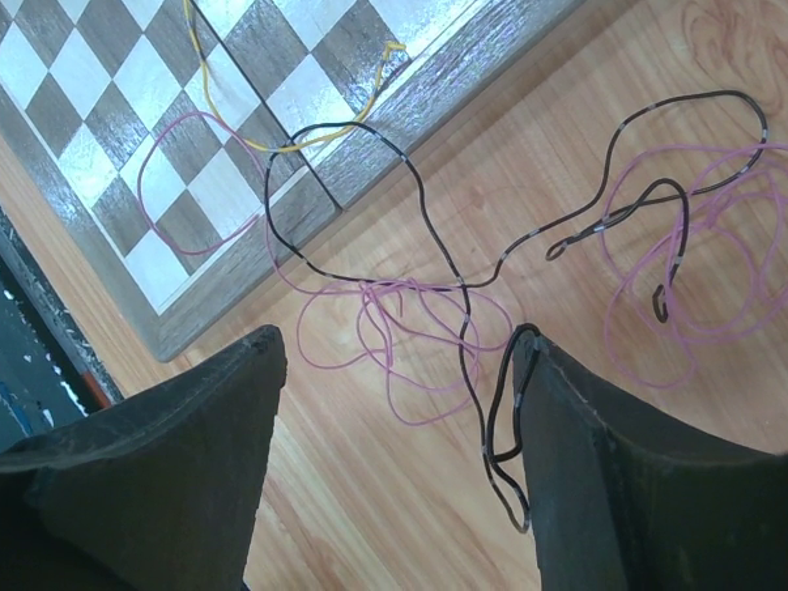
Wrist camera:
Q1. Along the direction of approach, how far does the chessboard at column 59, row 34 lie ahead of the tips? Report lengths in metres. Round it.
A1. 0.17

Q2. The chessboard at column 59, row 34, relative to the gripper: left side or right side?
A2. left

